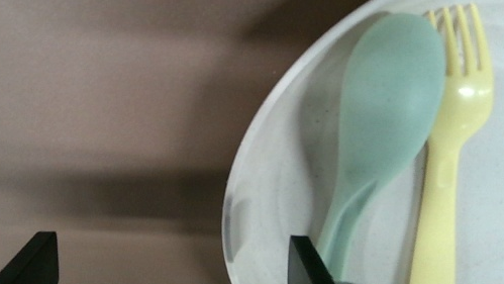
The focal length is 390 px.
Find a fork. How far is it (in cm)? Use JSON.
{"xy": [468, 100], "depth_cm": 14.9}
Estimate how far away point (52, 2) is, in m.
0.14
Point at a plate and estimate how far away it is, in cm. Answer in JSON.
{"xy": [281, 180], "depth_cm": 17.3}
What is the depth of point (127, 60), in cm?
15.4
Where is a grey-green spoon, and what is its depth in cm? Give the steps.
Position in the image: (393, 80)
Edges: (338, 139), (417, 155)
Apparent size = sqrt((417 - 338)^2 + (155 - 139)^2) = 81 px
Actual size: about 2.9 cm
Depth = focal length * actual size / apparent size = 390 * 2.9 / 81 = 14.0 cm
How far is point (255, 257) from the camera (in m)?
0.18
